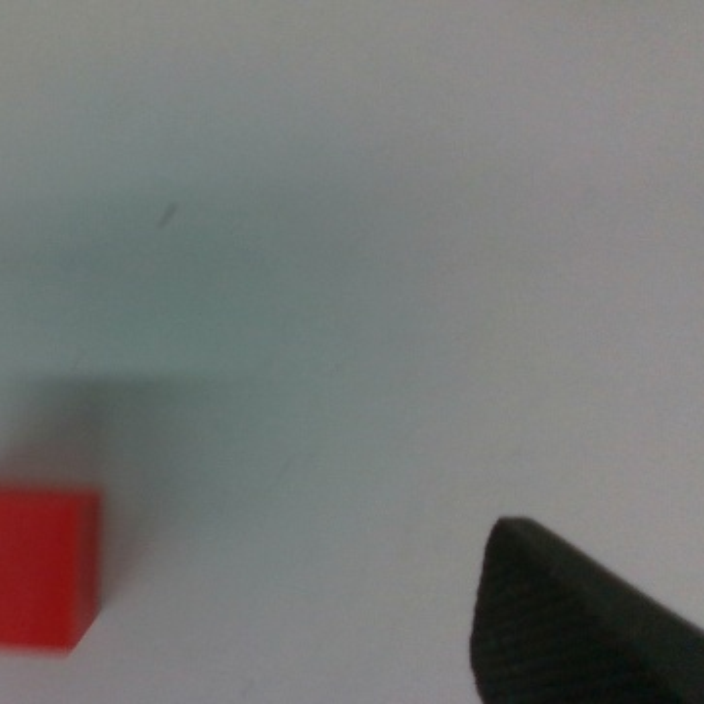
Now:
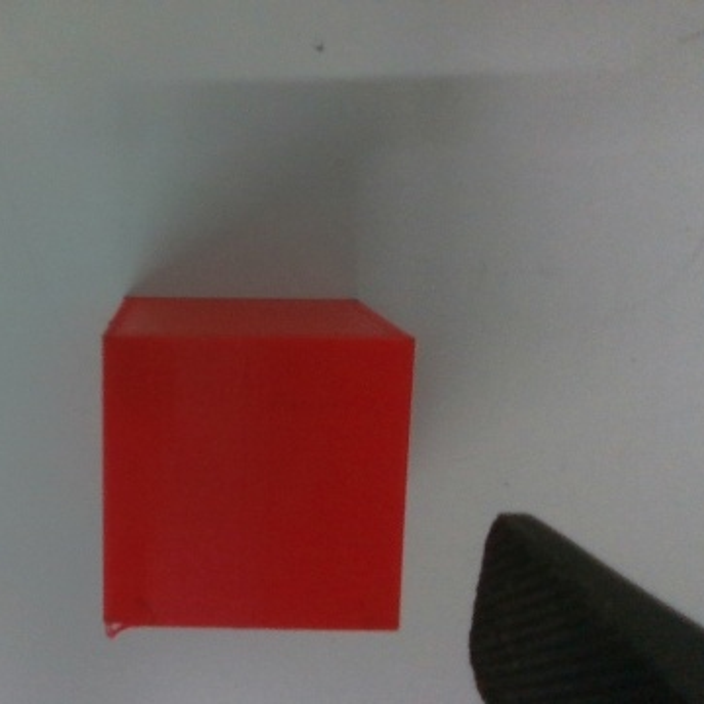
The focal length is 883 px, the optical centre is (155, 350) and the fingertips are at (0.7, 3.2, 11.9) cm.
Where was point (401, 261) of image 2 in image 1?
[122, 473]
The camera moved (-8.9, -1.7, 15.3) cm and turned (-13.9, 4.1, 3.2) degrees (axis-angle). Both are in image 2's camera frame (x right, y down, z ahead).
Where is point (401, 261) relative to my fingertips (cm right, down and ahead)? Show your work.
Same point in image 1: (122, 473)
Lens distortion: small
With the camera's turn undone = (122, 473) rotated by (13.9, -4.1, -3.2) degrees = (59, 261)
Disparity in x = 59 - 401 = -342 px
Pixels from centre = 59 - 155 = -96 px
Depth = (focal length · move right - pixels from centre · move ahead) / disparity = (883 · (-8.9) - (-96) · 15.3) / (-342) = (-7858.7 - (-1468.8)) / (-342) = -6389.9 / (-342) = 18.7 cm
Right of the camera = (x - centre x) · depth / focal length = (401 - 155) · 18.7 / 883 = 5.2 cm
Down from the camera = (y - centre y) · depth / focal length = (261 - 350) · 18.7 / 883 = -1.9 cm
Offset = (right, down, depth) - fingertips = (5.2, -1.9, 18.7) - (0.7, 3.2, 11.9) = (4.5, -5.1, 6.8) cm
Would closing now pinch that exact spot? no
